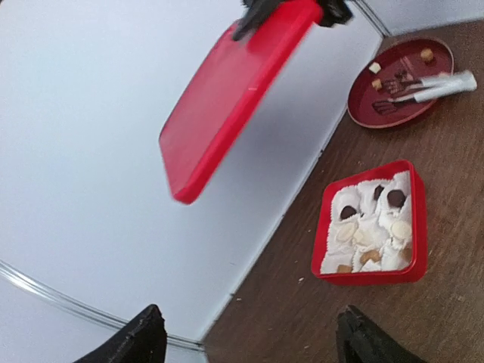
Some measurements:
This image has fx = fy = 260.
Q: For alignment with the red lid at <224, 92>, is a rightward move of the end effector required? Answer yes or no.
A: No
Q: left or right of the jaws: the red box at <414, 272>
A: Right.
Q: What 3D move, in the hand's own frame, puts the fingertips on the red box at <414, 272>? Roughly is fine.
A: It's 22 centimeters right, 13 centimeters down and 15 centimeters forward in the gripper's frame.
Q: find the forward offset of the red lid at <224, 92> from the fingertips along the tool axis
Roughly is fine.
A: That'd be 13 centimeters.
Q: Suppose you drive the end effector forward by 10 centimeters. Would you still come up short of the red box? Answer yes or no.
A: Yes
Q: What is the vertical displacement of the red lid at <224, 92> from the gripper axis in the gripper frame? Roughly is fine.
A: Shift 8 centimeters up to line up.
